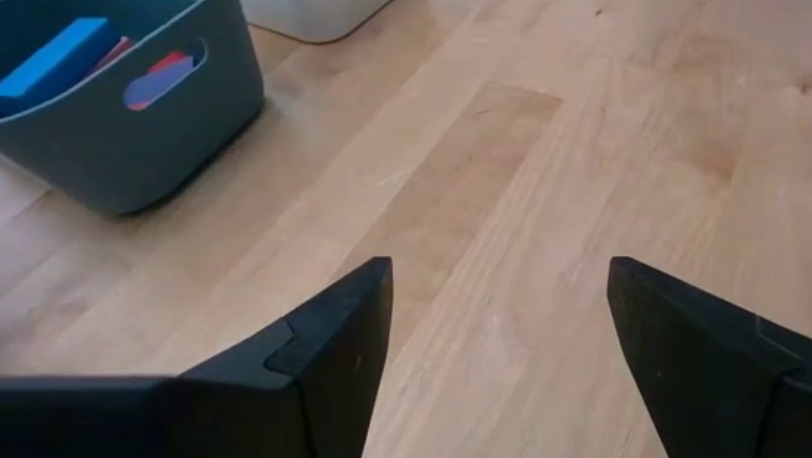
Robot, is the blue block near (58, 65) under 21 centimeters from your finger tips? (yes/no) no
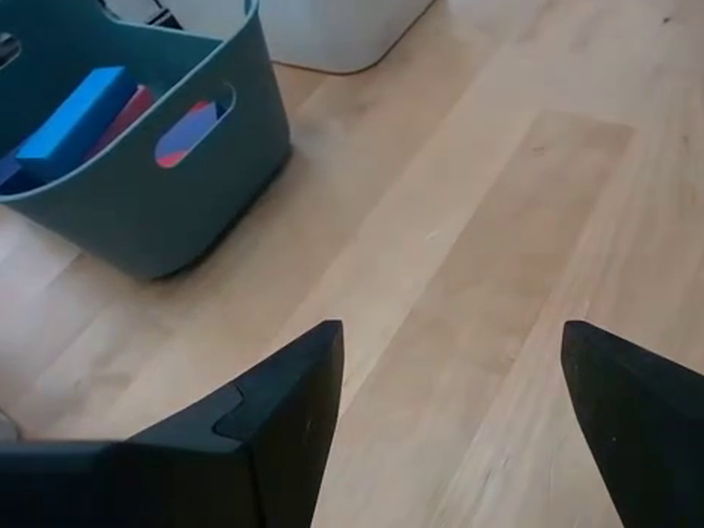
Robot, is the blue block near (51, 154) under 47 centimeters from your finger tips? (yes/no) yes
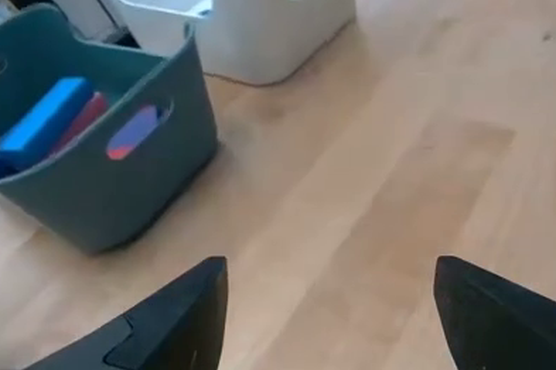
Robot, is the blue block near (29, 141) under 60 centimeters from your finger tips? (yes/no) yes
